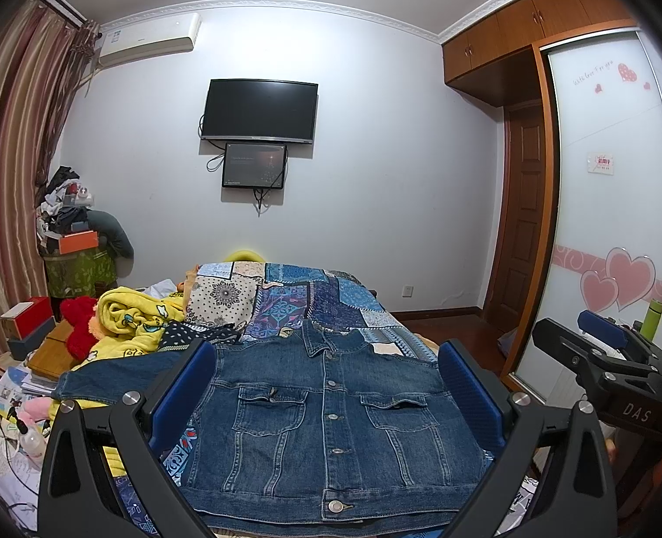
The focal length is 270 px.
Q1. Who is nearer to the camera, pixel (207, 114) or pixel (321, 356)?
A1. pixel (321, 356)

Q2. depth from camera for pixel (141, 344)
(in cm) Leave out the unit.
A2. 53

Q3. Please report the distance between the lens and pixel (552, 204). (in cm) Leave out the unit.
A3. 95

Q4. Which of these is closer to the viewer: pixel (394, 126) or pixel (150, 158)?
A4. pixel (150, 158)

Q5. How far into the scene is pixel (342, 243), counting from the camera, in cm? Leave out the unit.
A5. 186

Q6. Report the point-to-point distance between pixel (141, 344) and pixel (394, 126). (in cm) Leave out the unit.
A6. 193

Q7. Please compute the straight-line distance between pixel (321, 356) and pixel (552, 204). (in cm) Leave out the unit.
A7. 127

